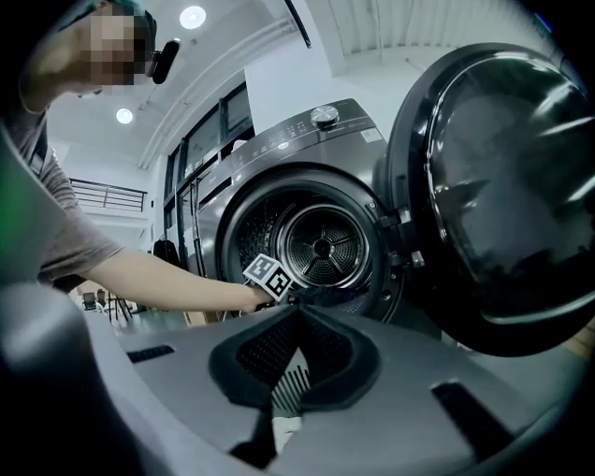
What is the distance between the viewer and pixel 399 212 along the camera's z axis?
186 millimetres

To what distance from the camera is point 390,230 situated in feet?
0.69

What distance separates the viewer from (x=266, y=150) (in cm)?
31.3

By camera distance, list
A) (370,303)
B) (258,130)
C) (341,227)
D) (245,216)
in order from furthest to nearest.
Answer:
(258,130) > (341,227) > (245,216) > (370,303)

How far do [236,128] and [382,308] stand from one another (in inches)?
124.60

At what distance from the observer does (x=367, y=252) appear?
641 millimetres

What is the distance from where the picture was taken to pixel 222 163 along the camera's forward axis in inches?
15.21

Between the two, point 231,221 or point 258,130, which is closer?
point 231,221

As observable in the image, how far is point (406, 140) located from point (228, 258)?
1.540 feet

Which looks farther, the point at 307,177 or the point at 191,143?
the point at 191,143

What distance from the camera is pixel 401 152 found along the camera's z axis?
6.18 inches

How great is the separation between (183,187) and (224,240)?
3292 millimetres

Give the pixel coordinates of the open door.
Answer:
(504, 186)

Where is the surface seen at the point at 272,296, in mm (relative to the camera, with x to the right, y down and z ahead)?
(-53, 127, 287)

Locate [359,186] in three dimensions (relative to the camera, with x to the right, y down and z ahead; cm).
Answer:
(12.2, -10.1, 25.3)

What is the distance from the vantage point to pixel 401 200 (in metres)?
0.17

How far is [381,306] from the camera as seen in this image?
23.6 centimetres

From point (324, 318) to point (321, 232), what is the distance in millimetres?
685
